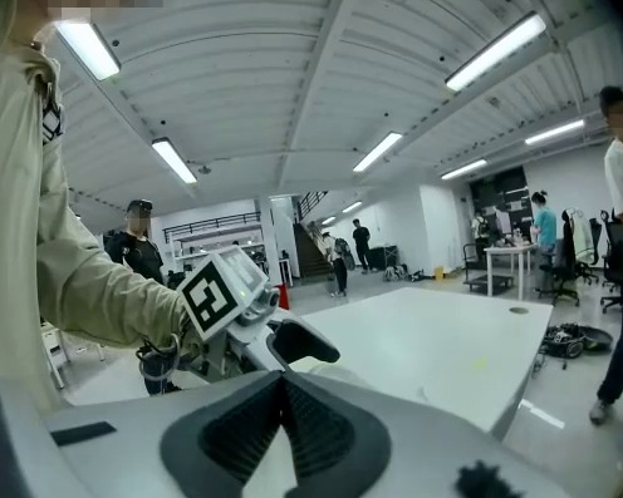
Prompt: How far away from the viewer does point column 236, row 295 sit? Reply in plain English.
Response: I'd estimate 0.15 m.

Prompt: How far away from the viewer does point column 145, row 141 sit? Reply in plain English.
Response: I'd estimate 1.33 m.

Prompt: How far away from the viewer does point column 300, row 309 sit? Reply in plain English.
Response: I'd estimate 2.89 m.

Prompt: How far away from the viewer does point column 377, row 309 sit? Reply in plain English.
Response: I'd estimate 0.62 m.

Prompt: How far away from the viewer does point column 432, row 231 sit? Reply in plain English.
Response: I'd estimate 3.63 m.

